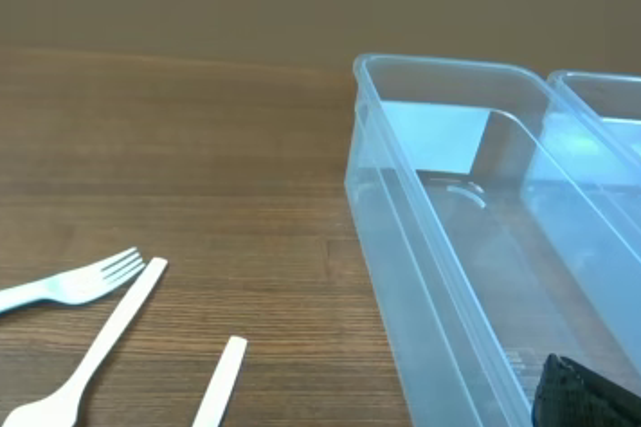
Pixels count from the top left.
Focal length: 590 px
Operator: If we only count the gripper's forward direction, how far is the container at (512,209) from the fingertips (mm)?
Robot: 311
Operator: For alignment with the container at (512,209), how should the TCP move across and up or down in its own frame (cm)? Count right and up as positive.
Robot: (19.0, -14.1)
